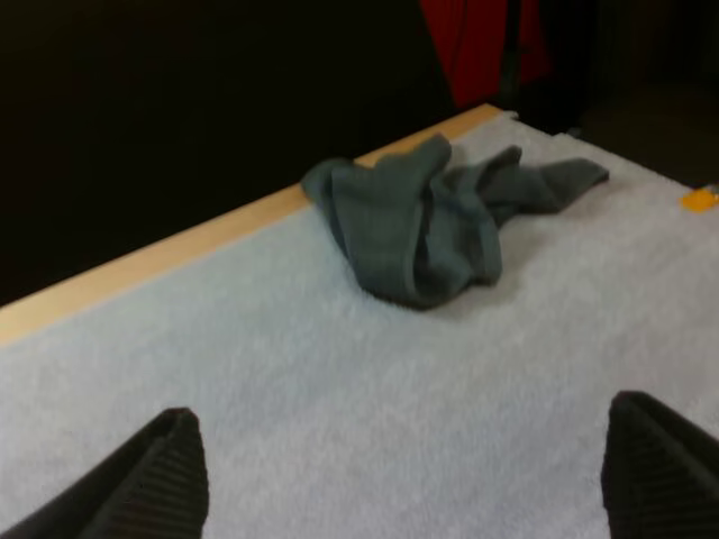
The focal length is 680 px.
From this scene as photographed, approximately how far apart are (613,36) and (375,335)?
814 mm

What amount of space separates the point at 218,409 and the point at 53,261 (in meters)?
0.508

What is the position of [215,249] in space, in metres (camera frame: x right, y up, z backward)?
(-0.162, 0.033, -0.701)

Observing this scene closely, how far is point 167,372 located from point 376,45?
27.71 inches

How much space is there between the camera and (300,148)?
1.081 m

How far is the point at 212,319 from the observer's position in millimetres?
618

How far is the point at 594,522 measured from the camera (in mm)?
442

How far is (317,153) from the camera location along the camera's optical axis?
1103mm

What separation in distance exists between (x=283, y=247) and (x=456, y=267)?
0.602 ft

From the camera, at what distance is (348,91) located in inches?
42.88

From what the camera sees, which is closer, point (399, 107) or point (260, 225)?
point (260, 225)

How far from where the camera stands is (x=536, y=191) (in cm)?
69.9

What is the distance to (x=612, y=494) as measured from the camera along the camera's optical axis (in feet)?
0.324

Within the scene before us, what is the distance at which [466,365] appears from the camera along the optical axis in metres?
0.555

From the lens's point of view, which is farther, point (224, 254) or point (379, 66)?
point (379, 66)

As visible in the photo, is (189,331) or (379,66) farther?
(379,66)

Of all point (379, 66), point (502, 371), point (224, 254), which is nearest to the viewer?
point (502, 371)

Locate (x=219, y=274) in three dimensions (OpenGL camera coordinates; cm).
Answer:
(-15.0, 0.7, -66.7)

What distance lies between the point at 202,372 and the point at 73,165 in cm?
45.8

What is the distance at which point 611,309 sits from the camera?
0.597 metres

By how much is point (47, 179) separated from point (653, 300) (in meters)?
0.730

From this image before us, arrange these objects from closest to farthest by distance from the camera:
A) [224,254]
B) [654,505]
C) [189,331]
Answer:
[654,505] → [189,331] → [224,254]

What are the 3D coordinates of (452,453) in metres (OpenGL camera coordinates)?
(0.056, -0.122, -0.490)
